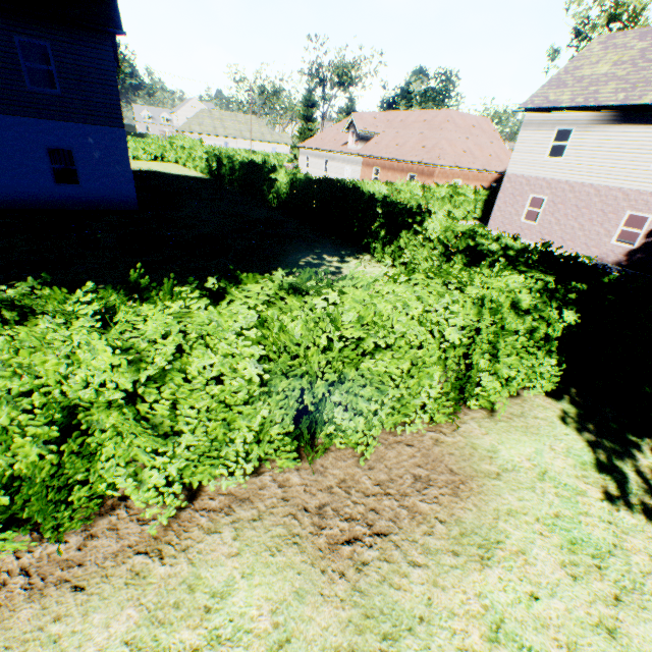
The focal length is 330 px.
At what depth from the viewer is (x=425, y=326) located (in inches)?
153

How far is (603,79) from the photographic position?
17109 mm

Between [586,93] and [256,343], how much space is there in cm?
2353

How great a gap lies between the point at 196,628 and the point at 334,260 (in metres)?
11.0

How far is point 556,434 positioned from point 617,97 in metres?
19.6

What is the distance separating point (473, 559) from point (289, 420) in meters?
2.49

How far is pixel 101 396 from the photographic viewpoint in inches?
104

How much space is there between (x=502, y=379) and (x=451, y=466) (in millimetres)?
1803

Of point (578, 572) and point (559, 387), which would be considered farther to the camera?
point (559, 387)

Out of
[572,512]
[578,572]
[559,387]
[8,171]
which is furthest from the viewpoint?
[8,171]

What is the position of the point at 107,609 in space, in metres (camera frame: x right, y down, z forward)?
(-1.91, 2.48, 2.85)

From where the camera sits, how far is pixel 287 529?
360 cm

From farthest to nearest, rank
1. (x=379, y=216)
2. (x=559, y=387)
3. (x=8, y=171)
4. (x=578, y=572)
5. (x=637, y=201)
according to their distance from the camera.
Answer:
1. (x=637, y=201)
2. (x=8, y=171)
3. (x=379, y=216)
4. (x=559, y=387)
5. (x=578, y=572)

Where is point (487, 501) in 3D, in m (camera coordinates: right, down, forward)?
(2.06, 2.24, 4.16)

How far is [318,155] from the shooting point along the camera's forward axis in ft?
131

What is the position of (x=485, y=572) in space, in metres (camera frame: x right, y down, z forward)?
(1.68, 2.59, 3.44)

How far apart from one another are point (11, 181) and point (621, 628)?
21108 millimetres

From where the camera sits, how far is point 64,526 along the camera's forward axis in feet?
10.6

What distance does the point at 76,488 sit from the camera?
304cm

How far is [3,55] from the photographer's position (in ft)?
39.4

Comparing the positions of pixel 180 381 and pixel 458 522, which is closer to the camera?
pixel 180 381

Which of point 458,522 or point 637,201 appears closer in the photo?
point 458,522

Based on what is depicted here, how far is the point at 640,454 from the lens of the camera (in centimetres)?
517
